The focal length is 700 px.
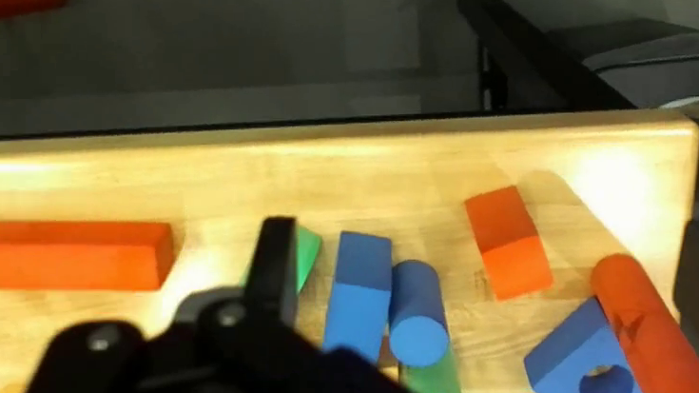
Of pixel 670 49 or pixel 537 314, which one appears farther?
pixel 670 49

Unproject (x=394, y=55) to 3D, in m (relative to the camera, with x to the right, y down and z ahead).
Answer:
(0.091, -0.287, 1.408)

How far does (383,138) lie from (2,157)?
0.27m

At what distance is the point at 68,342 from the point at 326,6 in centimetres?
133.9

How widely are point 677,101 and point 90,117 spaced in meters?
1.15

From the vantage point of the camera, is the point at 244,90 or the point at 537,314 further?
the point at 244,90

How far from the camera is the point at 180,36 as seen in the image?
4.653ft

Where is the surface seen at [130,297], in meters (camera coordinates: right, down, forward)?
(-0.164, 0.076, 0.531)

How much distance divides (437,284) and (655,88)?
58.6 cm

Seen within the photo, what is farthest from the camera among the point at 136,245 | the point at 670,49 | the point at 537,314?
the point at 670,49

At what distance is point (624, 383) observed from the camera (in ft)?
1.67

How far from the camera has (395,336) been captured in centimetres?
44.2

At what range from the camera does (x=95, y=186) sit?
0.50 m

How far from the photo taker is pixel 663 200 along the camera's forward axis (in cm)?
47.9

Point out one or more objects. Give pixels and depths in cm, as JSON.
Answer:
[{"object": "red block", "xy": [511, 244], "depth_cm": 41.5}, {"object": "upright red cylinder", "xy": [661, 344], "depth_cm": 40.3}, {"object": "short blue cylinder", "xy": [416, 310], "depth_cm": 44.4}]

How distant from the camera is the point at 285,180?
0.49 meters

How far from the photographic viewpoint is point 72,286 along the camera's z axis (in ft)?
1.59

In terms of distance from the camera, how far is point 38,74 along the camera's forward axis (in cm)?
146.4
